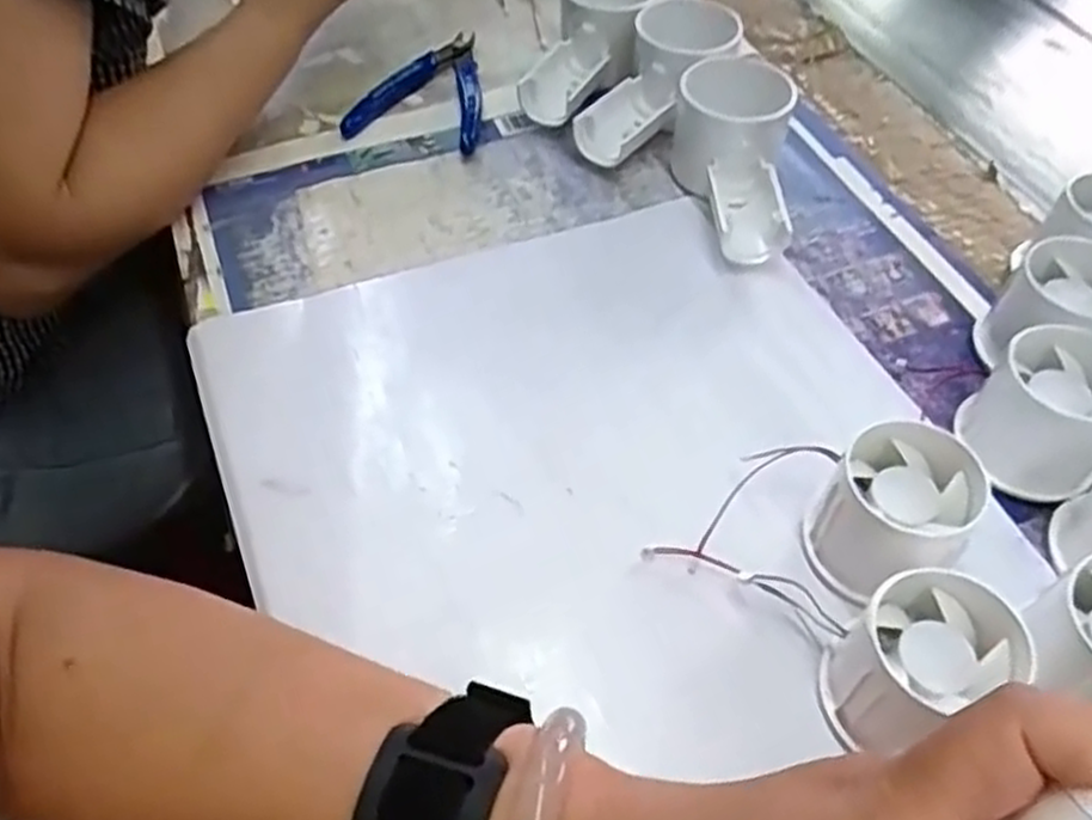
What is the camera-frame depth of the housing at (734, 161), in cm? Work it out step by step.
Opposite edges: (741, 57), (734, 264)
True size across the line of sight ≈ 10.7 cm
Size in pixels = √((741 - 734)² + (264 - 57)²) = 207 px
Focal length ≈ 910 px
Distance from the camera = focal length · true size / size in pixels = 910 · 10.7 / 207 = 47.0 cm
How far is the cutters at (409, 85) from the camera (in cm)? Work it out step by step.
Opposite edges: (341, 120), (481, 120)
True size across the line of sight ≈ 8.5 cm
Size in pixels = 481 - 341 = 140 px
Distance from the camera = focal length · true size / size in pixels = 910 · 8.5 / 140 = 55.2 cm
